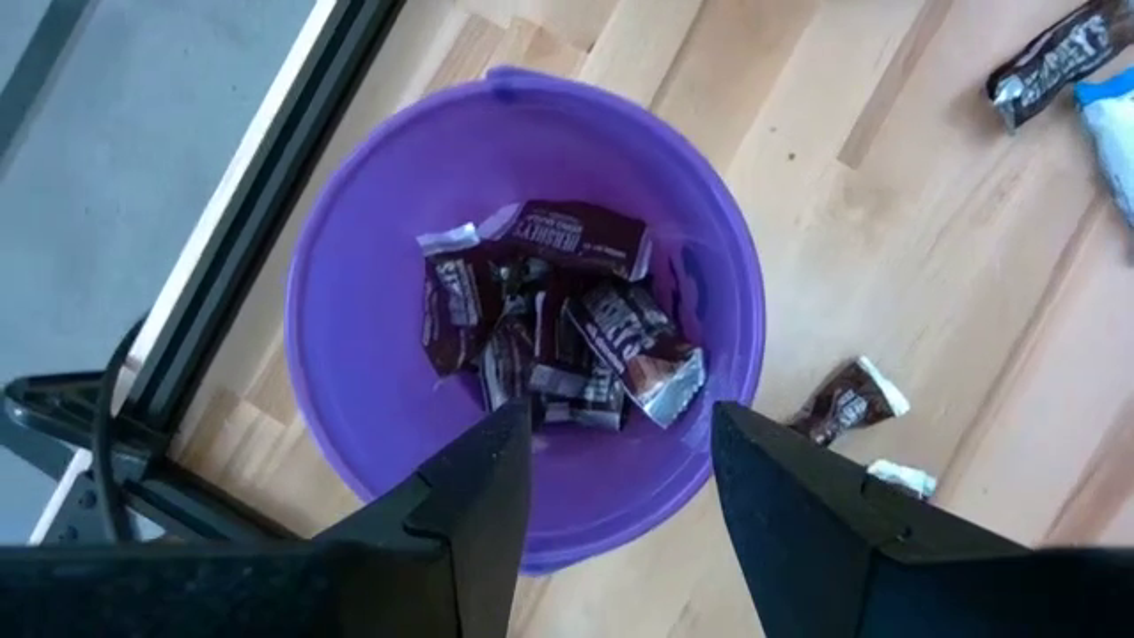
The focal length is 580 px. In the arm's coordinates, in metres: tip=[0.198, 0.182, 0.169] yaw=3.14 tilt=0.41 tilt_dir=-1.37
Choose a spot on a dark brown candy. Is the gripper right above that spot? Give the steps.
Dark brown candy: pixel (621, 319)
Going straight down, the gripper lands at: (625, 390)
Gap right in the image ≈ -0.001 m
Gap up in the image ≈ 0.027 m
Image right, in the arm's axes = (cos(yaw), sin(yaw)) = (cos(3.14), sin(3.14)) = (-1.000, 0.002)
Image up, in the arm's axes = (-sin(yaw), cos(yaw)) = (-0.002, -1.000)
Move = gap right × image right + gap up × image up = -0.001 × (-1.000, 0.002) + 0.027 × (-0.002, -1.000) = (0.001, -0.027) m
Target = tip + move = (0.198, 0.182) + (0.001, -0.027) = (0.199, 0.155) m
Length of the move = √(0.001² + (-0.027)²) = 0.027 m
Lined up (within 0.02 m)? 0.027 ≥ 0.02, so no
